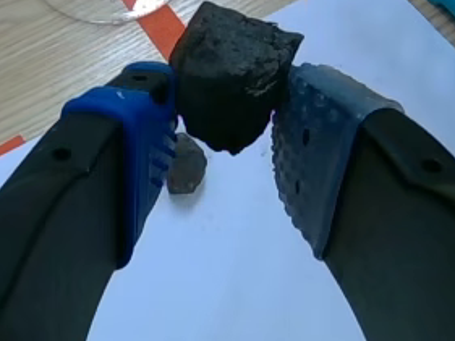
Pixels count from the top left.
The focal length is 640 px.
The depth of the dark grey mineral at x=233, y=58 is 14.3 centimeters.
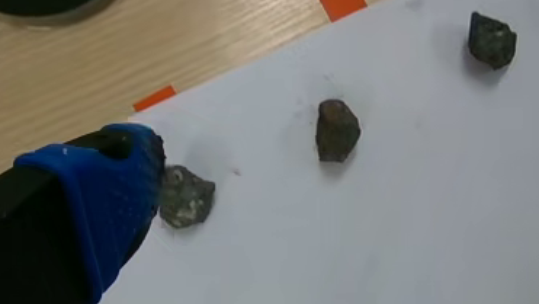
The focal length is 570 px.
The depth of the dark grey mineral at x=493, y=41 is 26.2 centimeters.
